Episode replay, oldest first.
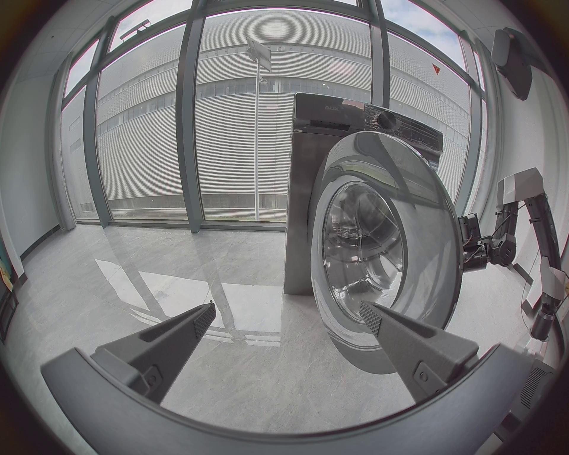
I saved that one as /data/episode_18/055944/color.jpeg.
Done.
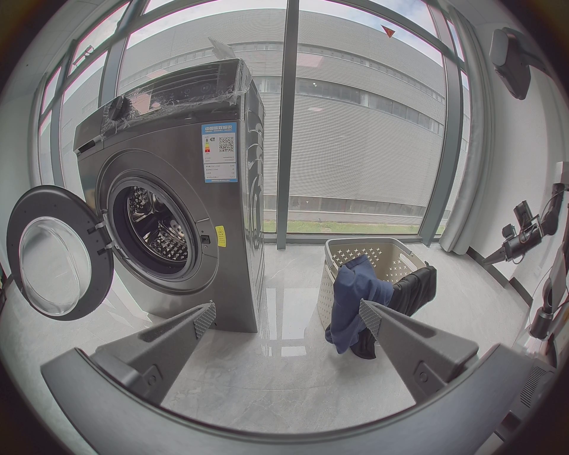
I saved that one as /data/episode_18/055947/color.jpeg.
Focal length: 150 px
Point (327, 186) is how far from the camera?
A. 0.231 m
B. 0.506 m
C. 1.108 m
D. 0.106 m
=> C
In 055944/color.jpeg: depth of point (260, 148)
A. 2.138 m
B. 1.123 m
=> B
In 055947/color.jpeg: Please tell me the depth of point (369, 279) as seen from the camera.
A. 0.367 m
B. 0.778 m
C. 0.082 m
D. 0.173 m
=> A
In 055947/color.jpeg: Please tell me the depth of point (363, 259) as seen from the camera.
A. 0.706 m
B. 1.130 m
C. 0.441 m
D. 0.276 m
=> C
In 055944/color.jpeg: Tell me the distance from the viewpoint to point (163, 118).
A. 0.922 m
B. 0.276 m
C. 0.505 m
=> A
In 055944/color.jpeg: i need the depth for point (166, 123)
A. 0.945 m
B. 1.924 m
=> A
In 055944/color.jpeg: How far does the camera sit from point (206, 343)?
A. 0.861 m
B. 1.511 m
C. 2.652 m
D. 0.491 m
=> D
